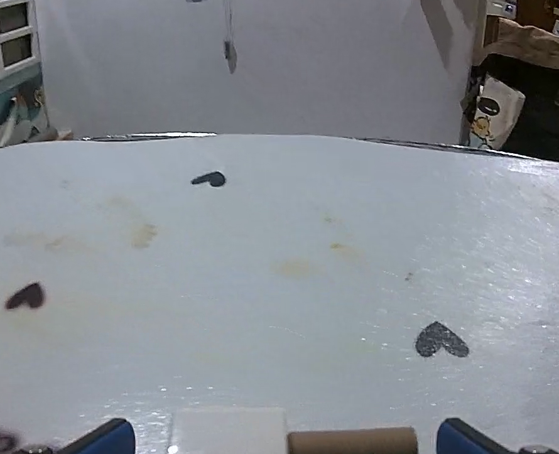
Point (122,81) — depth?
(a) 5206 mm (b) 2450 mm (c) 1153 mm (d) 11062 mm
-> c
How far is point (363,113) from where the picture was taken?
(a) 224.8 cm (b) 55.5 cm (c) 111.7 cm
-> c
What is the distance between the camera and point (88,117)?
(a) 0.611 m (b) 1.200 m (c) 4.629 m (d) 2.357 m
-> b
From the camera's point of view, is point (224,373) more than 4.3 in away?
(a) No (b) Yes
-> b
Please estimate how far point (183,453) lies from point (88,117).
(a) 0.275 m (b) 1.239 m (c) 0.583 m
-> b
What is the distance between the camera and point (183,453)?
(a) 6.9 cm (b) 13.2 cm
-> b
